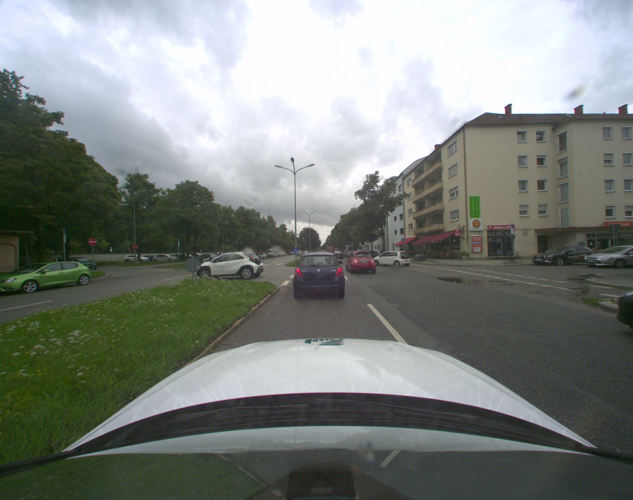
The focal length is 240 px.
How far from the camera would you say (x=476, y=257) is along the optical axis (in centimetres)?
2615

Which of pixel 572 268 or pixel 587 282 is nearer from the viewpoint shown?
pixel 587 282

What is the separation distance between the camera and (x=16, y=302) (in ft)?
28.1

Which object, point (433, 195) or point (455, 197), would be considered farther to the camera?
point (433, 195)

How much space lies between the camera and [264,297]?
287 inches

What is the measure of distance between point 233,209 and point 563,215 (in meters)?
44.1

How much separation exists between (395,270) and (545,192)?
22586 millimetres

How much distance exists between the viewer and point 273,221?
78.4 meters

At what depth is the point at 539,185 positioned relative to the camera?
2824cm

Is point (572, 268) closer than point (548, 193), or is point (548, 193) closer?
point (572, 268)

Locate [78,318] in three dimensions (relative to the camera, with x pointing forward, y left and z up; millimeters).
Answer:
(4663, 4770, -1369)

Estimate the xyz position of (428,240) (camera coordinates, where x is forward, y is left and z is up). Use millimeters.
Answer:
(31642, -14334, 1051)

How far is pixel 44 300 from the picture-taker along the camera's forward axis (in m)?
8.57

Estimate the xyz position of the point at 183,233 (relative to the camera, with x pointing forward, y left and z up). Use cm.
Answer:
(3106, 1804, 203)

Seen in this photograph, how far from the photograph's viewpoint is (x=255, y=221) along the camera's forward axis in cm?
5065

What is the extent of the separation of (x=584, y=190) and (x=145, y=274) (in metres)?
43.6

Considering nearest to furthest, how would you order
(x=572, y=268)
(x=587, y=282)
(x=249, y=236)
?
1. (x=587, y=282)
2. (x=572, y=268)
3. (x=249, y=236)

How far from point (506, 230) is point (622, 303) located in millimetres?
26886

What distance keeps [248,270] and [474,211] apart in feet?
83.2

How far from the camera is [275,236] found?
75591 millimetres

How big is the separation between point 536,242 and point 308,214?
3966 cm

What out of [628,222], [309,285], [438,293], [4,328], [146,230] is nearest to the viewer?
[4,328]

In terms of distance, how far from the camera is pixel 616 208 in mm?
24713
